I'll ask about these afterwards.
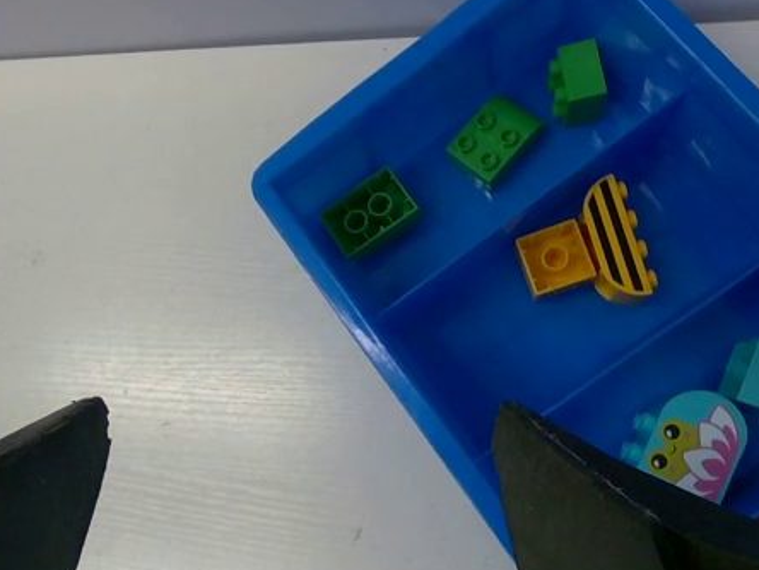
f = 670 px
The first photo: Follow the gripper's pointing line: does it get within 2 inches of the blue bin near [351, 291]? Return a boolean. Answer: false
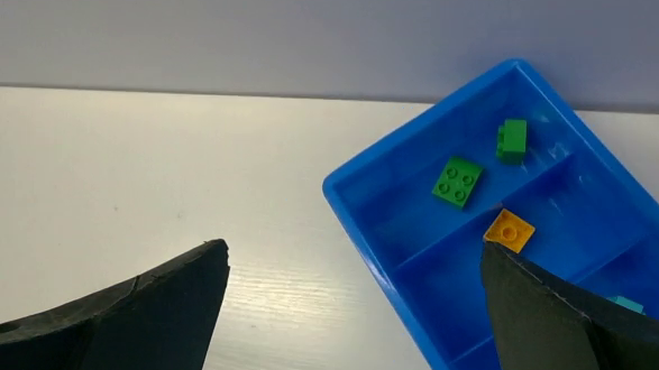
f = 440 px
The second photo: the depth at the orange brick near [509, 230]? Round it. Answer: Close to 15 inches.
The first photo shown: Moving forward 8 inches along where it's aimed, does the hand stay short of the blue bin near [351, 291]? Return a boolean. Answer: false
